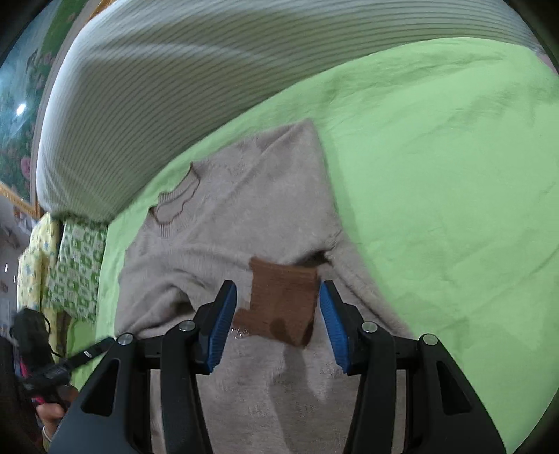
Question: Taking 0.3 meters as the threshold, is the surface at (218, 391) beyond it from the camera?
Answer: No

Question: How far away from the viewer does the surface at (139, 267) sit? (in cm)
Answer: 31.5 centimeters

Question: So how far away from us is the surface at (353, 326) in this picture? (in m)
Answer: 0.078 meters

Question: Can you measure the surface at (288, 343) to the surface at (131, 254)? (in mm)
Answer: 356 millimeters

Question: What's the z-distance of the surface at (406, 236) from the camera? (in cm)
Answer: 15.3 centimeters

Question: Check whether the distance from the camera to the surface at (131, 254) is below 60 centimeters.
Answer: Yes

